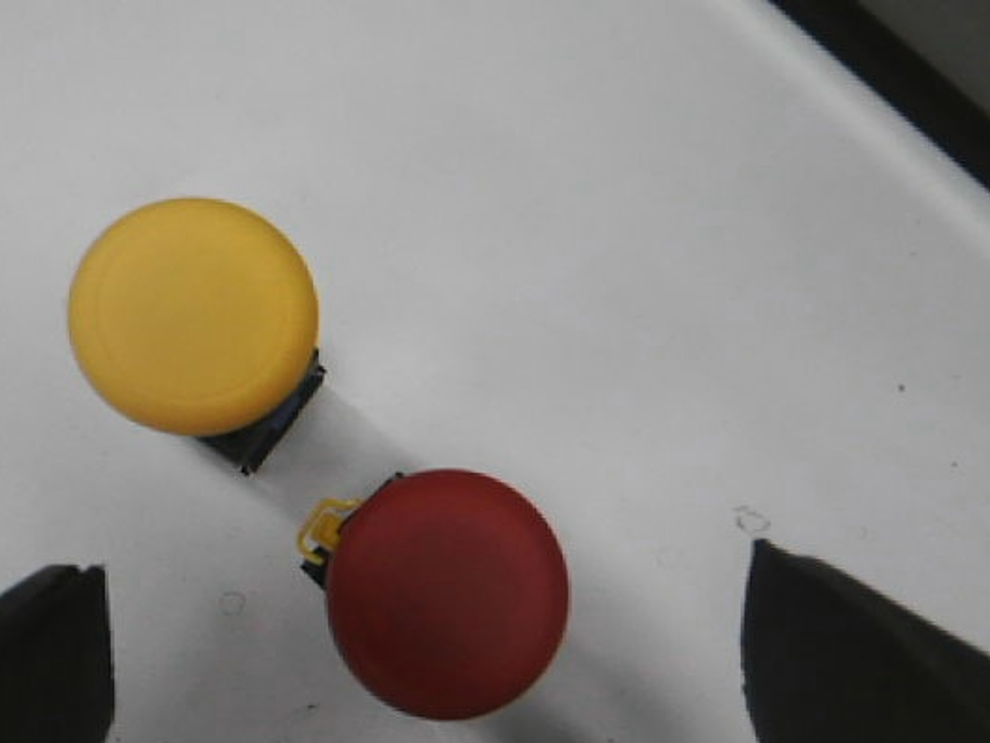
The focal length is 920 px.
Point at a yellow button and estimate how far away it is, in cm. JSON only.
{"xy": [194, 299], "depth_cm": 14.5}
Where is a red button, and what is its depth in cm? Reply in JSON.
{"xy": [449, 573], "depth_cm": 14.5}
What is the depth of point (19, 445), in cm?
21.0
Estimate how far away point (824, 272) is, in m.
0.246
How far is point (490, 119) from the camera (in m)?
0.240
